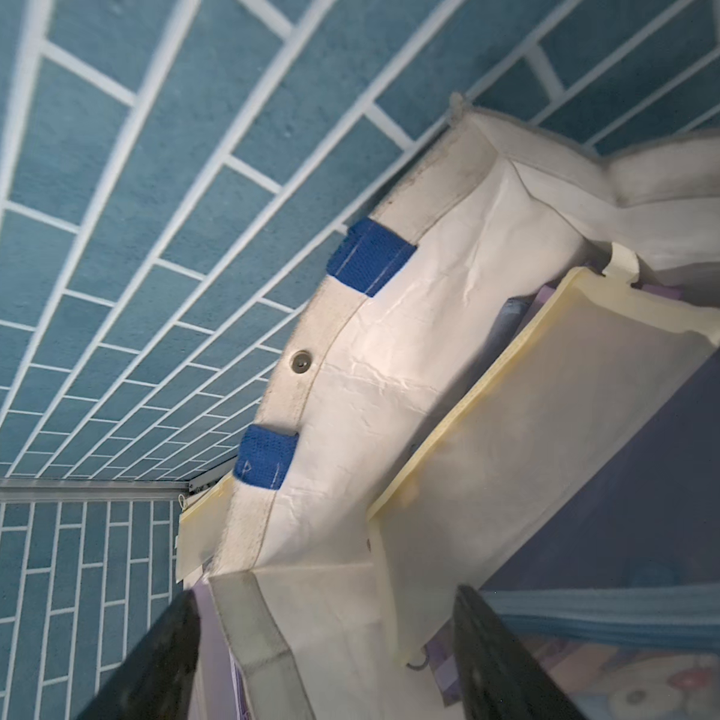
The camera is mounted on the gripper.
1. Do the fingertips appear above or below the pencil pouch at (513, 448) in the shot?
below
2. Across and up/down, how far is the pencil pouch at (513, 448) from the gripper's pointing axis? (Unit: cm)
right: 11.5 cm; down: 5.5 cm
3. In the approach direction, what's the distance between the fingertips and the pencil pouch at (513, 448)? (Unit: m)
0.131 m
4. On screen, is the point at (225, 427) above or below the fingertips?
above
